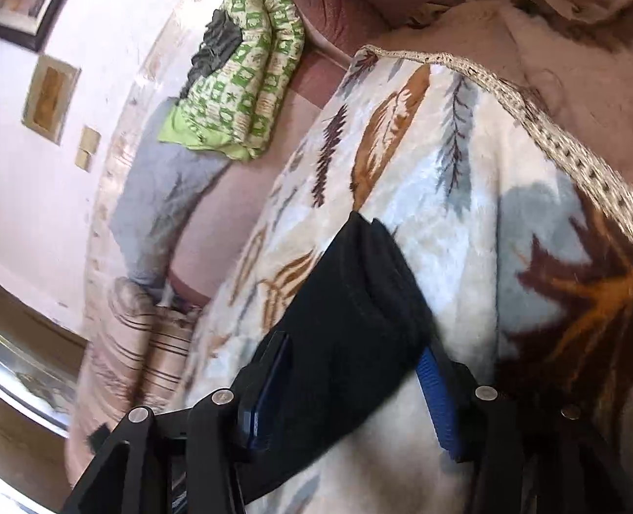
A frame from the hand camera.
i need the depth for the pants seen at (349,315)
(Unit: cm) 15.4
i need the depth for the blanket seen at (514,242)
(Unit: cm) 9.6
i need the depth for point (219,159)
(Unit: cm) 66.9
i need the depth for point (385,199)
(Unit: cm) 21.1
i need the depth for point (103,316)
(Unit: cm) 70.1
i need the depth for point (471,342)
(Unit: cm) 9.4
